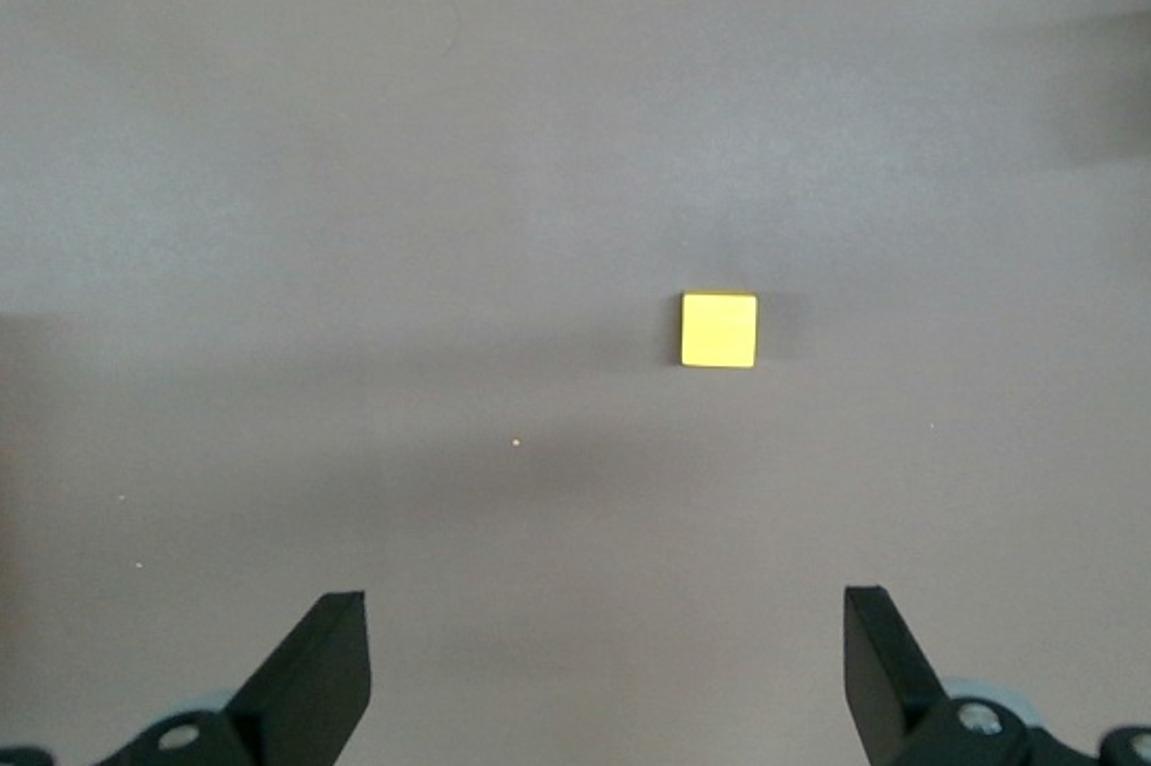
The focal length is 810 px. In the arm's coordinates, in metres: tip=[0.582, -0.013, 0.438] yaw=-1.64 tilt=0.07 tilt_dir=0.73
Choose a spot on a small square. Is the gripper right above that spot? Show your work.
Small square: at (716, 333)
Where the gripper would land: (668, 347)
Error right in the picture: about 0.034 m
Error up in the picture: about 0.015 m
Picture right, in the arm's axes = (cos(yaw), sin(yaw)) = (cos(-1.64), sin(-1.64)) = (-0.069, -0.998)
Picture up, in the arm's axes = (-sin(yaw), cos(yaw)) = (0.998, -0.069)
Move = error right * picture right + error up * picture up = 0.034 * (-0.069, -0.998) + 0.015 * (0.998, -0.069) = (0.013, -0.035) m
New position = tip + move = (0.582, -0.013) + (0.013, -0.035) = (0.595, -0.048) m
Distance to move = sqrt(0.013^2 + (-0.035)^2) = 0.037 m
Lined up (within 0.02 m)? 0.037 >= 0.02, so no
